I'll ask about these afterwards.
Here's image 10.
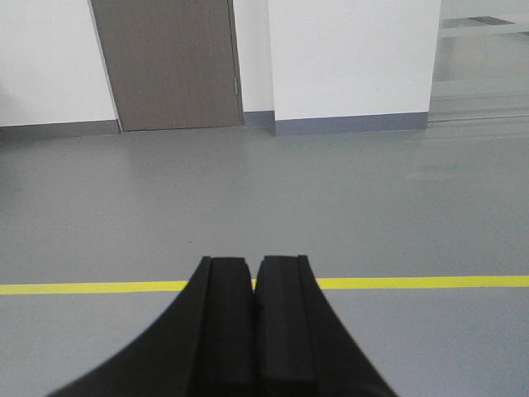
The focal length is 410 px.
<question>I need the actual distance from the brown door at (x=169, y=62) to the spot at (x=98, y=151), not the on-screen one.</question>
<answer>0.74 m</answer>
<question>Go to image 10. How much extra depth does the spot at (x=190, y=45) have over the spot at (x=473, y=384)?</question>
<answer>1.60 m</answer>
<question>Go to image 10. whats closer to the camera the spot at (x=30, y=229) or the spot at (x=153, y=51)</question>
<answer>The spot at (x=30, y=229)</answer>
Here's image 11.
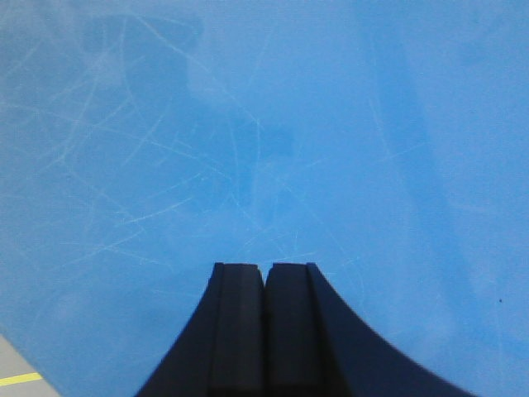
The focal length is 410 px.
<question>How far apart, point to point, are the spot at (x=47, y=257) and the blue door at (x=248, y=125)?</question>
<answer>0.11 m</answer>
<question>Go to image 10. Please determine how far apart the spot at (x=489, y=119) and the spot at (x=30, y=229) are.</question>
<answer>2.59 m</answer>
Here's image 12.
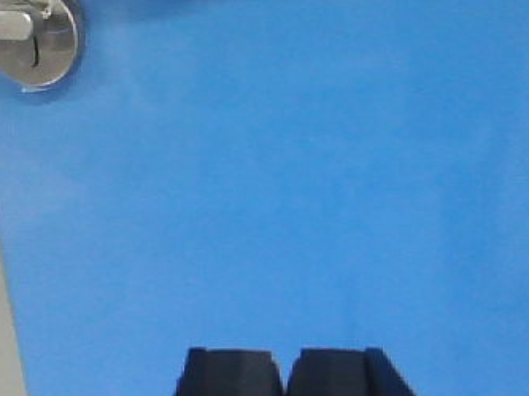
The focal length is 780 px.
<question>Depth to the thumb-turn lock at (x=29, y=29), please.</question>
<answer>0.37 m</answer>
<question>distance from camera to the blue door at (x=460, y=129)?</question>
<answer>0.38 m</answer>
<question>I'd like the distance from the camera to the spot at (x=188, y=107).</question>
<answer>0.39 m</answer>
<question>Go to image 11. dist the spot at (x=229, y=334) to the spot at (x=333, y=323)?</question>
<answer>0.02 m</answer>
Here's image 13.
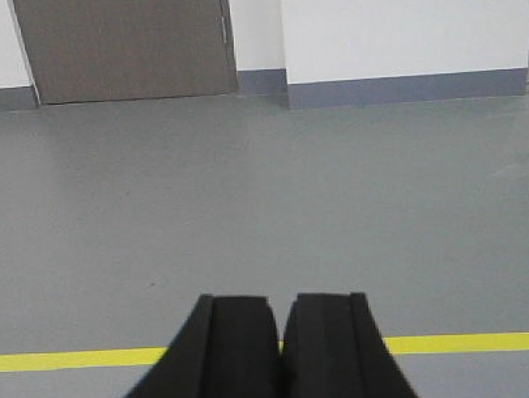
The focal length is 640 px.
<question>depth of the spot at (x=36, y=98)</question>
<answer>2.86 m</answer>
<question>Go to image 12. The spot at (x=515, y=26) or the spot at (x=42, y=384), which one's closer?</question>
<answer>The spot at (x=515, y=26)</answer>
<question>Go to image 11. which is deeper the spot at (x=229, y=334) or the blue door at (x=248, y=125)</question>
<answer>The blue door at (x=248, y=125)</answer>
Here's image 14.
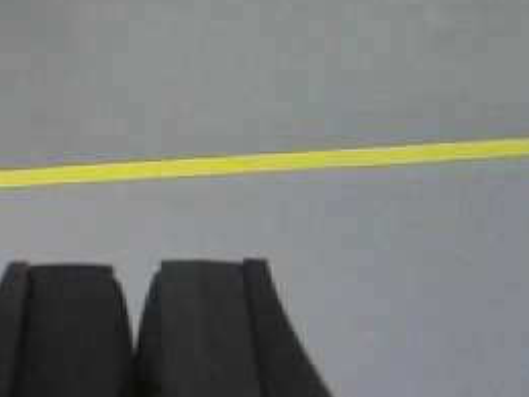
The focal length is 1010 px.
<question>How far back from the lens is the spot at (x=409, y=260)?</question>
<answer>1.53 m</answer>
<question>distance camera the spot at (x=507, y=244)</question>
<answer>1.56 m</answer>
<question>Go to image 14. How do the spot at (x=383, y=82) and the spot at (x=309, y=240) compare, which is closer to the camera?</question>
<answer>The spot at (x=309, y=240)</answer>
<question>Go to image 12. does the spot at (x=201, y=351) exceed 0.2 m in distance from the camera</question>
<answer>No</answer>
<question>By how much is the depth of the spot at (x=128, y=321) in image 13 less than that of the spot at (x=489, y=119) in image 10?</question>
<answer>0.98 m</answer>
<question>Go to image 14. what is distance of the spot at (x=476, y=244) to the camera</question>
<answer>1.56 m</answer>
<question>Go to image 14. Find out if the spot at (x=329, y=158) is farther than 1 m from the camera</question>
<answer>Yes</answer>
